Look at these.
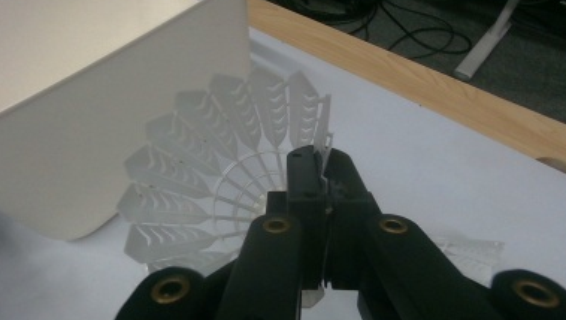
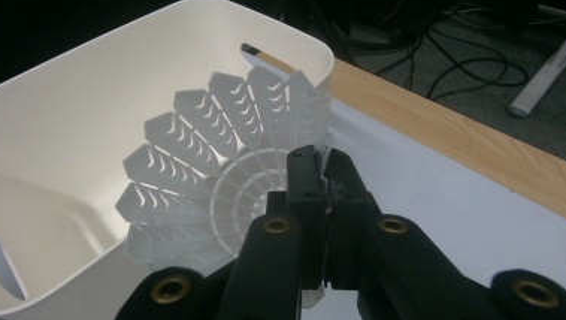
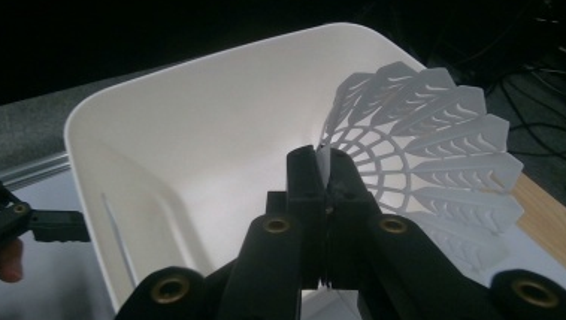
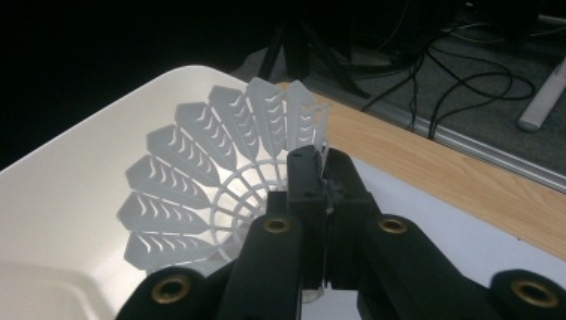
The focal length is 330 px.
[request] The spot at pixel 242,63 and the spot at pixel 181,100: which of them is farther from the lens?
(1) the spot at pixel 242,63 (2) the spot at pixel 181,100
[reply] (1)
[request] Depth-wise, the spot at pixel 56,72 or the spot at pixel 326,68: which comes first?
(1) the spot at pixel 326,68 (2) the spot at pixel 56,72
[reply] (2)
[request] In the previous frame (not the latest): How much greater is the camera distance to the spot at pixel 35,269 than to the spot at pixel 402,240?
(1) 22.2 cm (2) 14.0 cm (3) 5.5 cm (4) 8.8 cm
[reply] (1)
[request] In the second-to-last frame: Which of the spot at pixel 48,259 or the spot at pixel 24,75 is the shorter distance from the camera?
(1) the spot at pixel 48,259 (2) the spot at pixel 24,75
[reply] (1)
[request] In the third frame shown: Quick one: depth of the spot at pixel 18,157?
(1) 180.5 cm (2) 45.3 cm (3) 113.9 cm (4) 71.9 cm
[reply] (3)
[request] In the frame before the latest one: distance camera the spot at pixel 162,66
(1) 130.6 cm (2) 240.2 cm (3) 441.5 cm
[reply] (1)
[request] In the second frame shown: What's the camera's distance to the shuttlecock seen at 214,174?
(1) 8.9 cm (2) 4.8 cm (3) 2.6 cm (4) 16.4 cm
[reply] (4)
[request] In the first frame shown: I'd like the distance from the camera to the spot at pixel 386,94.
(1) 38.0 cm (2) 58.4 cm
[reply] (1)
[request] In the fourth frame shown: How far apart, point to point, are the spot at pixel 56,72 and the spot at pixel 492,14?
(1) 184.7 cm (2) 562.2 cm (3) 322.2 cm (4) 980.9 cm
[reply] (1)
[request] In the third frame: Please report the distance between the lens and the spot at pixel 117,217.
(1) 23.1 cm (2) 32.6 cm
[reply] (1)
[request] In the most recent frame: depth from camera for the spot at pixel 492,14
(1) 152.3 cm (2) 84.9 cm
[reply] (1)
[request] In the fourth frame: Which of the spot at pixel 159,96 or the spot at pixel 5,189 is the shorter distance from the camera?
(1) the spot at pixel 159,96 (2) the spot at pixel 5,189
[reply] (2)
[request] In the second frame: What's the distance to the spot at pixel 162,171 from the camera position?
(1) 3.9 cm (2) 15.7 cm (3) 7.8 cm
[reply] (2)
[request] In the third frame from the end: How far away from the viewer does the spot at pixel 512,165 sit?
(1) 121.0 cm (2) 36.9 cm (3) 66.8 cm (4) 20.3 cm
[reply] (2)
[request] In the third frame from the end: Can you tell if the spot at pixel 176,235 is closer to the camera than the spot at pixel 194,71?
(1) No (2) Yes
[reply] (2)
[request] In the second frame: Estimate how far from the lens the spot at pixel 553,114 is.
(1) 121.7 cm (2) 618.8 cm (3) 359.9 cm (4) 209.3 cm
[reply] (1)
